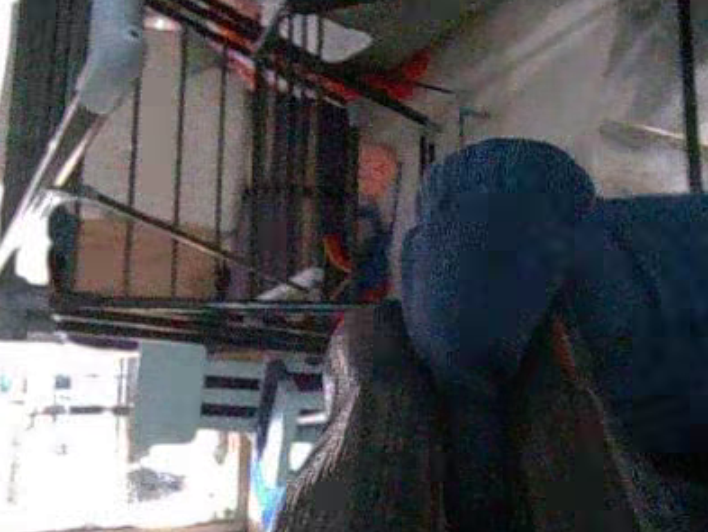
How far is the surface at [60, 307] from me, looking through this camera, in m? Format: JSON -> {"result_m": 0.974}
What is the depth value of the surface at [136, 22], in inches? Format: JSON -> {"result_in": 15.7}
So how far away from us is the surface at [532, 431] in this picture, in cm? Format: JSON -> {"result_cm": 6.3}
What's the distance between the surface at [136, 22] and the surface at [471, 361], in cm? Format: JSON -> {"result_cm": 37.6}
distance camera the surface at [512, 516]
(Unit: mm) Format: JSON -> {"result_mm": 62}
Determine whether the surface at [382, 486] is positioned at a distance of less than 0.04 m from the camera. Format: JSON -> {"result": false}
